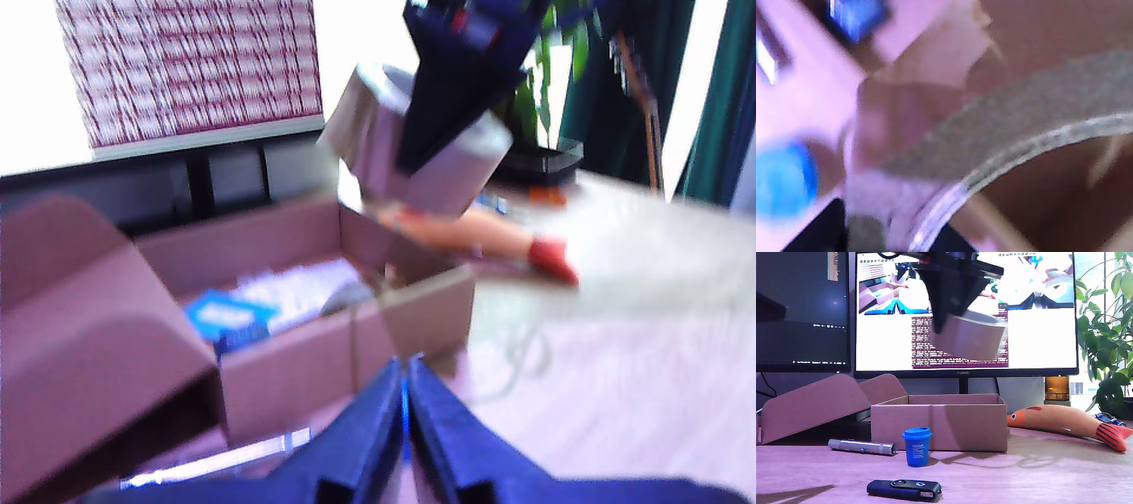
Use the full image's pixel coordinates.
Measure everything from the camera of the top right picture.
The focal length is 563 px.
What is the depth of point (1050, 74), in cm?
8.9
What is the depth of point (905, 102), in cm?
11.2
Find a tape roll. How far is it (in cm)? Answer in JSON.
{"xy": [1046, 134], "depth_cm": 9.3}
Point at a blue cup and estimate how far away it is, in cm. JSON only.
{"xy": [776, 177], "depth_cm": 26.3}
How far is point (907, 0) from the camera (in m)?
0.310
